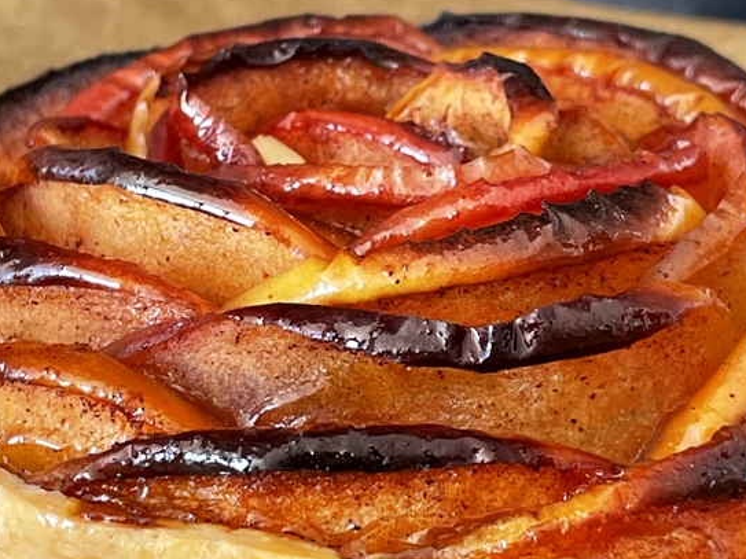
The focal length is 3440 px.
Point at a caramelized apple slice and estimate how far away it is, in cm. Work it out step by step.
Pixel: (456, 366)
Edges: (129, 360), (717, 360)
Apparent span = 717 − 129 = 588 px
True span ≈ 4.2 cm
Distance from the camera = focal length × true span / apparent span = 3440 × 4.2 / 588 = 24.6 cm
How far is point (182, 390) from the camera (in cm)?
24.8
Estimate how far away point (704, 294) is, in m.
0.251
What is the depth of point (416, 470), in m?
0.239
